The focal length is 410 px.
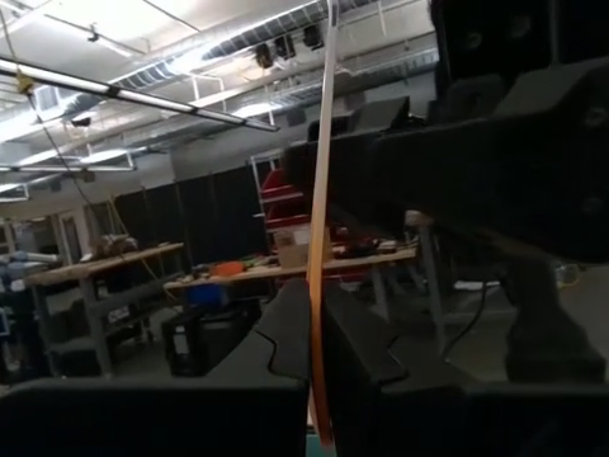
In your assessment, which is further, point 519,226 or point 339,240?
point 339,240

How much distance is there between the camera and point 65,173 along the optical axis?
15.868 ft

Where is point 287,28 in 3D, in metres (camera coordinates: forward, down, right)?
(3.887, -1.892, -0.166)

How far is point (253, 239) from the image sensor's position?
169.41 inches

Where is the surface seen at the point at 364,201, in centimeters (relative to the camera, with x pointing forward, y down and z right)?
(15.2, -1.0, 2.2)

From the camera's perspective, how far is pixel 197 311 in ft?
9.83

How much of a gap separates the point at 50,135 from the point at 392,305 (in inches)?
164.35

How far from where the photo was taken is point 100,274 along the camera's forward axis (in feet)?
11.32

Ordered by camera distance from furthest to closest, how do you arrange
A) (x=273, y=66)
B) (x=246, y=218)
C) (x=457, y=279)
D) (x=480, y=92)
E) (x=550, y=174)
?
1. (x=273, y=66)
2. (x=246, y=218)
3. (x=457, y=279)
4. (x=480, y=92)
5. (x=550, y=174)

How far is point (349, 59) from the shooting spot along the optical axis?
181.71 inches

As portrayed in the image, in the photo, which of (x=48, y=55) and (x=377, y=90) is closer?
(x=48, y=55)

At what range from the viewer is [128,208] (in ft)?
15.55

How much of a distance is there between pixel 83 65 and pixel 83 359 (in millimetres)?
2757

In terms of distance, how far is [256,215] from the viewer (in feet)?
14.14

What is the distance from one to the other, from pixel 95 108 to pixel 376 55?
327.7 centimetres

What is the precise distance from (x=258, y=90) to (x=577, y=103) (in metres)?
5.13

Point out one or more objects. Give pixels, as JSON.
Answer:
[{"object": "orange-handled utensil", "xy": [316, 254]}]

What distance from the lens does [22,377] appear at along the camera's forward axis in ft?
10.82
